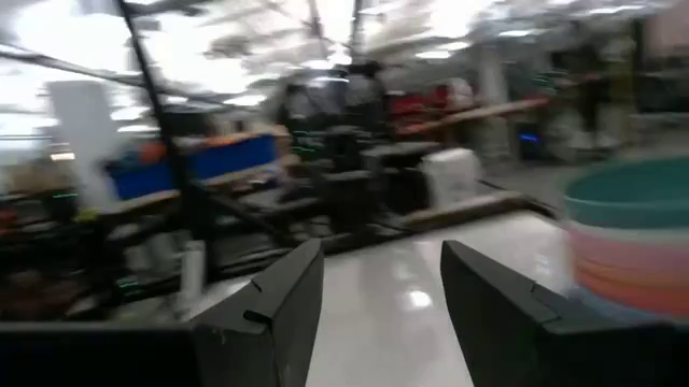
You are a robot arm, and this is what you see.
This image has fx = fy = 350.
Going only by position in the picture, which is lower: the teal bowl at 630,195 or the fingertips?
the fingertips
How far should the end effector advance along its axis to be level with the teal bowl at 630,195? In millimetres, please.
215 mm
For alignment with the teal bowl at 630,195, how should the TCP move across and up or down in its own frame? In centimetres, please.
right: 26.0 cm, down: 6.1 cm
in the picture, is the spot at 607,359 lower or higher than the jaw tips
lower
